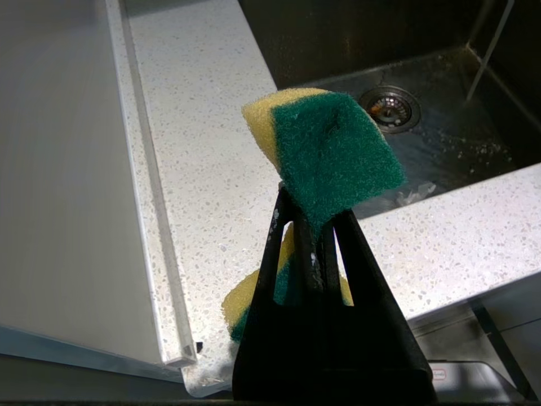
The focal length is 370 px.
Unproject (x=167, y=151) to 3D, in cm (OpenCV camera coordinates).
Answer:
(-11.5, -5.7, 41.2)

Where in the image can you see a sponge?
(331, 152)

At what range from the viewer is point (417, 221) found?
1.197 ft

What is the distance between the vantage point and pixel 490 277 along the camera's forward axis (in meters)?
0.327

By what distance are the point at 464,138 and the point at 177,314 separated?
24.47 inches

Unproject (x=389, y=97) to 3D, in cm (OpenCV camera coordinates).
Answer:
(23.5, -20.9, 72.7)

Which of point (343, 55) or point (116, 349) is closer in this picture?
point (116, 349)

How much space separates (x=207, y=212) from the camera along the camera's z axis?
0.380 metres

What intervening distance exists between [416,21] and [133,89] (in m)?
0.559

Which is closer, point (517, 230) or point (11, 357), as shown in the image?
point (11, 357)

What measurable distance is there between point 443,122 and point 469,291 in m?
0.470

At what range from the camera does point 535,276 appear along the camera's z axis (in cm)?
33.3

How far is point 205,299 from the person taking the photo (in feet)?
1.114

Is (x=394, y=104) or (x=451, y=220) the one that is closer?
(x=451, y=220)

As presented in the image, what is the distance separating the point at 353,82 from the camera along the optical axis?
0.740m

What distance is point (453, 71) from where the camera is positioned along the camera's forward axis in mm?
754

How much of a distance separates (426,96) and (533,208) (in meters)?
0.427

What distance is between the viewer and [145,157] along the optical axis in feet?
1.180
